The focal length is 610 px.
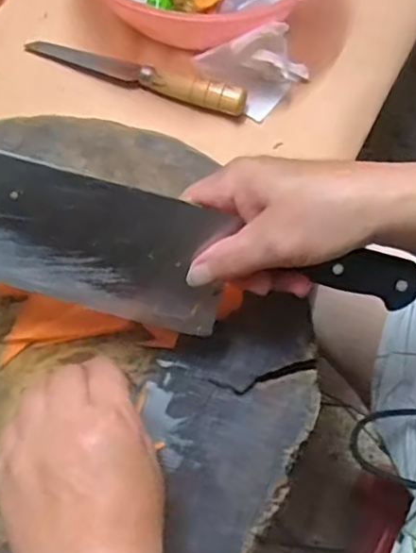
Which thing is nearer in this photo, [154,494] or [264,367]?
[154,494]

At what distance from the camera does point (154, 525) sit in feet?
1.035

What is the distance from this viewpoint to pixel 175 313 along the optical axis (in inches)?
14.74

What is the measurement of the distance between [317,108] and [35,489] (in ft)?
1.264

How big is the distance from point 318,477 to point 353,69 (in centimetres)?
77.9

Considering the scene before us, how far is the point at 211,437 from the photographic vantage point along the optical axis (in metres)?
0.401

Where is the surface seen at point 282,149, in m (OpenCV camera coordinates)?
(0.064, -0.110, 0.519)

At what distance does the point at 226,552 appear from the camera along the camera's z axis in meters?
0.379

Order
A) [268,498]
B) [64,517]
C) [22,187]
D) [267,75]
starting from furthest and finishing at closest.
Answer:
[267,75], [268,498], [22,187], [64,517]

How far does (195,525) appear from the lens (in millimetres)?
383

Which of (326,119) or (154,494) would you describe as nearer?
(154,494)

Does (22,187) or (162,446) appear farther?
(162,446)

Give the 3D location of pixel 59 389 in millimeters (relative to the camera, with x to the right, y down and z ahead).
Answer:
(-83, 62, 353)

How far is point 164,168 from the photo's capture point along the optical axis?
467 millimetres

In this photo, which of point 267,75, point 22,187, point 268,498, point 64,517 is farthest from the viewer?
point 267,75

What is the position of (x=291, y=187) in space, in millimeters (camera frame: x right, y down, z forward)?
(45, -48, 321)

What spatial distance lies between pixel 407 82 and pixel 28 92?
1.155m

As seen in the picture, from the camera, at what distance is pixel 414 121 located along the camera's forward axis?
142.2 cm

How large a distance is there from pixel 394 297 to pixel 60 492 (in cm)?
21.3

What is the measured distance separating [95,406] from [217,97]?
293 millimetres

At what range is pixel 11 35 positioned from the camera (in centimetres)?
55.8

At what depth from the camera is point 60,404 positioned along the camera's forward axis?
342 mm

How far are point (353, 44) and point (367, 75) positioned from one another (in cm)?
3.3
